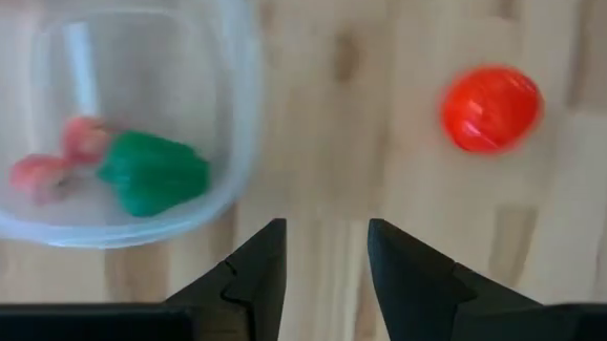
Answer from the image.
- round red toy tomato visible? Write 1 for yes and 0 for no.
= 1
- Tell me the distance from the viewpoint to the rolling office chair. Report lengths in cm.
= not found
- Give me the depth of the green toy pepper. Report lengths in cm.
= 19.1
